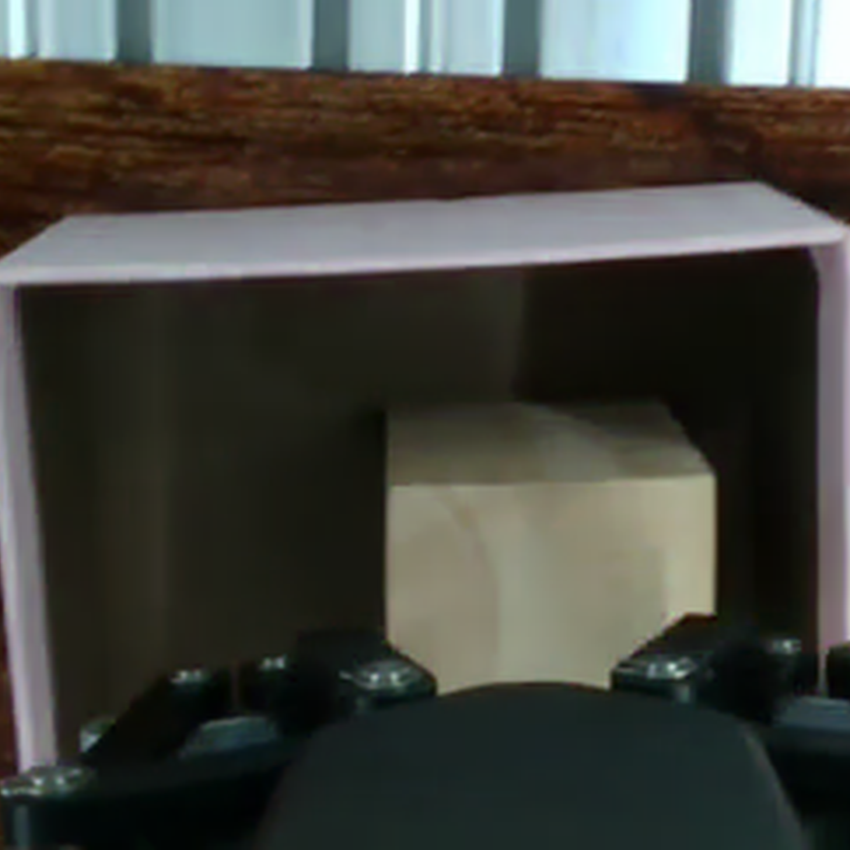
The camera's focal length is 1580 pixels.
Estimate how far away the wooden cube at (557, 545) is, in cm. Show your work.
True size ≈ 5.9 cm
Endpoints: (386, 545), (715, 545)
Apparent size = 715 − 386 = 329 px
Distance from the camera = focal length × true size / apparent size = 1580 × 5.9 / 329 = 28.3 cm
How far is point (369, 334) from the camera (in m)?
0.336
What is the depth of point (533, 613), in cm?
28.5
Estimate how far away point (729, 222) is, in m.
0.287
